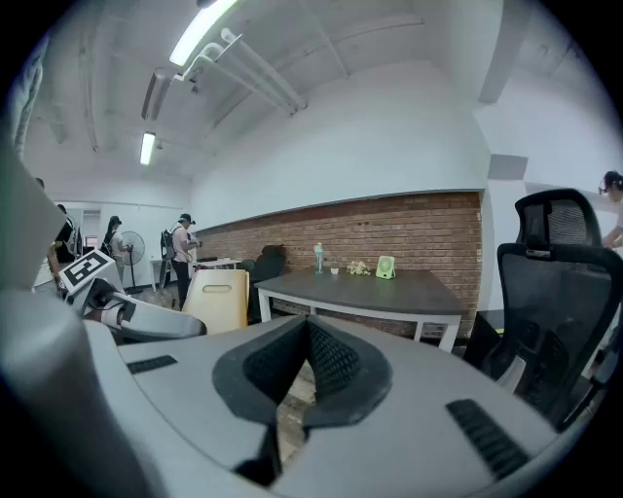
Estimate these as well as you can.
The picture puts the calculator at column 386, row 267 at a depth of 1.0 m.
Seen from the camera, of the table at column 370, row 287 and pixel column 274, row 172 the further one is pixel column 274, row 172.
Relative to the camera, pixel column 316, row 113 sits at a depth of 1.4 m.
The z-distance from the camera to pixel column 414, row 314 is 0.5 m.
Pixel column 316, row 222 has a depth from the camera of 1.6 m.
Seen from the camera, pixel column 222, row 217 lies at a depth of 2.5 m.
